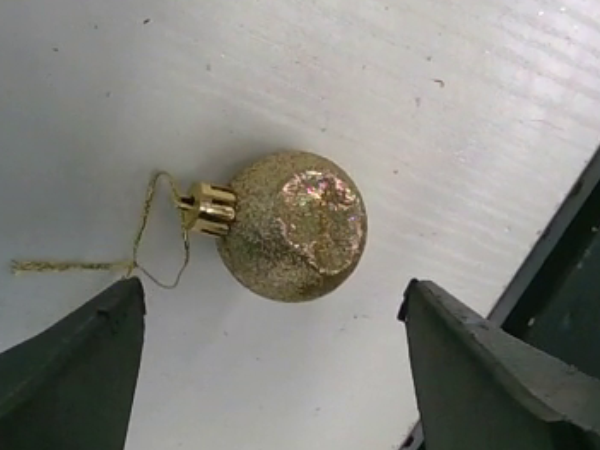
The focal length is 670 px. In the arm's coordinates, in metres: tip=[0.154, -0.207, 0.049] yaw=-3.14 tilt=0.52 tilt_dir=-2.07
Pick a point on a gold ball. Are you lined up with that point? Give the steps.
Gold ball: at (294, 242)
Spot straight below the gripper: (263, 273)
Gap right in the image ~ 0.007 m
Gap up in the image ~ 0.008 m
Image right, in the arm's axes = (cos(yaw), sin(yaw)) = (cos(-3.14), sin(-3.14)) = (-1.000, -0.002)
Image up, in the arm's axes = (-sin(yaw), cos(yaw)) = (0.002, -1.000)
Move = gap right * image right + gap up * image up = 0.007 * (-1.000, -0.002) + 0.008 * (0.002, -1.000) = (-0.007, -0.008) m
Target = tip + move = (0.154, -0.207) + (-0.007, -0.008) = (0.147, -0.215) m
Distance to move = sqrt((-0.007)**2 + (-0.008)**2) = 0.011 m
Lined up (within 0.02 m)? 0.011 < 0.02, so yes
